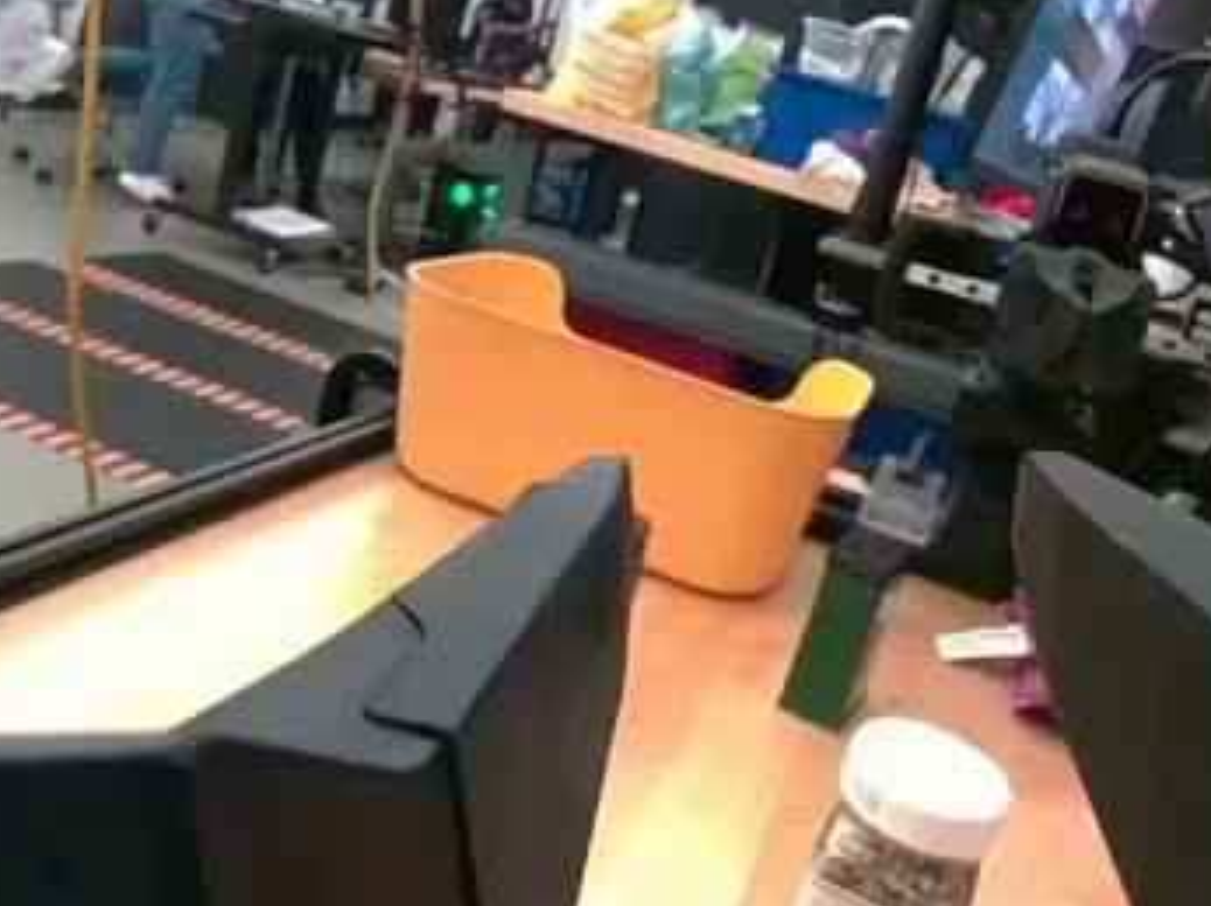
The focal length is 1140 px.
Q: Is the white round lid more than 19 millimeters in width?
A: Yes
